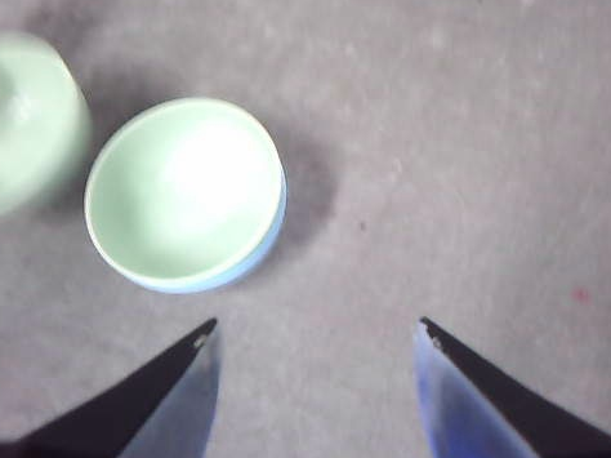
Of the surface at 26,31 and the surface at 598,87, the more distant from the viewpoint is the surface at 26,31.
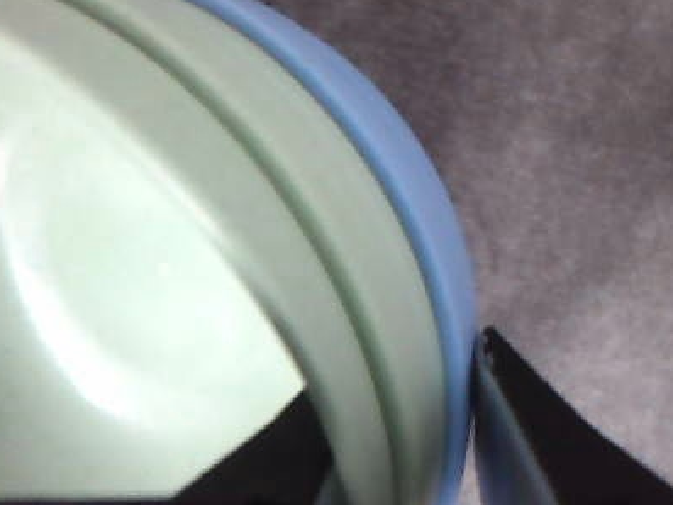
Of the surface at 129,431 and the surface at 633,502, the more distant from the viewpoint is the surface at 129,431.
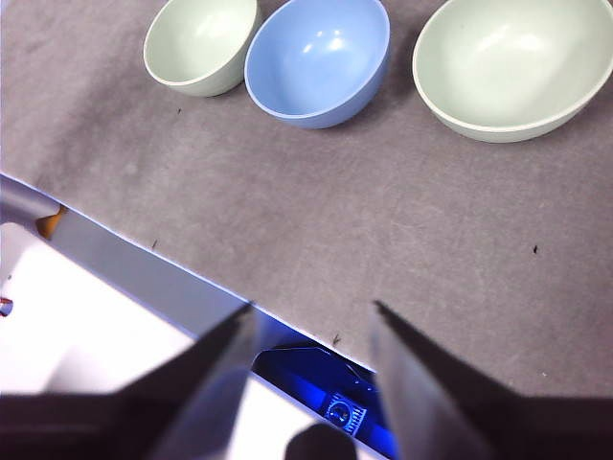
Of the surface at 346,348 and the surface at 191,398, the more distant from the viewpoint is the surface at 346,348.
